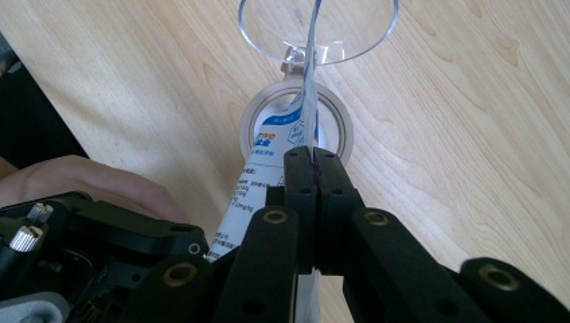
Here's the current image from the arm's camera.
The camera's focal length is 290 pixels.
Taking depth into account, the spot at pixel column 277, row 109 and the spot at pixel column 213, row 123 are 10.5 cm apart.
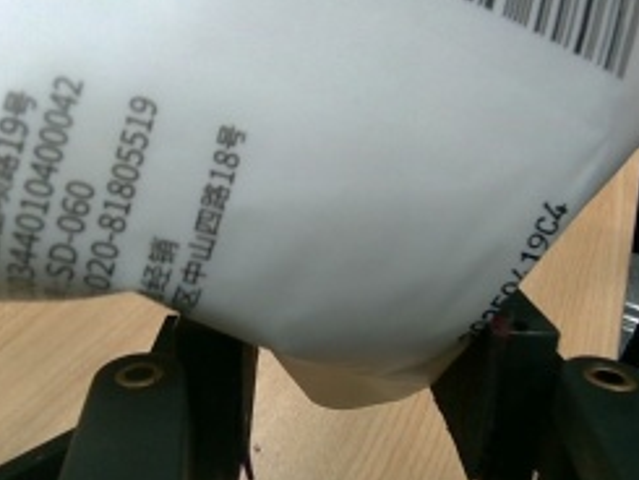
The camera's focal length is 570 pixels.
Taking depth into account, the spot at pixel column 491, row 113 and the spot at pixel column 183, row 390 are 5.1 cm apart.
